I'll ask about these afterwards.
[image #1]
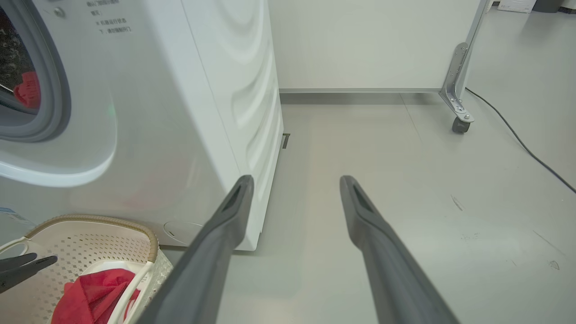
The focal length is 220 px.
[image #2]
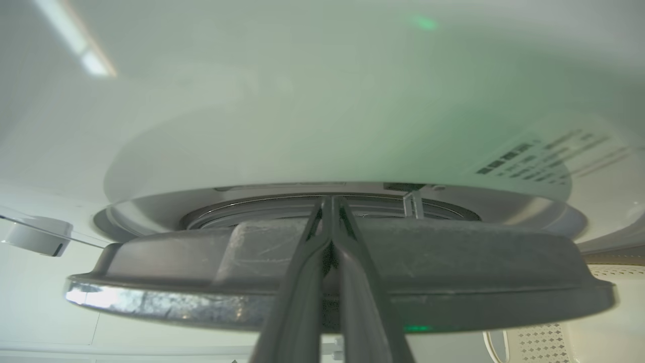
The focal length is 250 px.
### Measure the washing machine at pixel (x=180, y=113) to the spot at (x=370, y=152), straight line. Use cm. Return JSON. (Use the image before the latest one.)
{"result_cm": 60.8}

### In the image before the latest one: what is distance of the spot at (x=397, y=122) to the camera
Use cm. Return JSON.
{"result_cm": 81.0}

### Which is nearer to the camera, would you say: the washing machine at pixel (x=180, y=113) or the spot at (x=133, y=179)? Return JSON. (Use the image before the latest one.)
{"result": "washing machine at pixel (x=180, y=113)"}

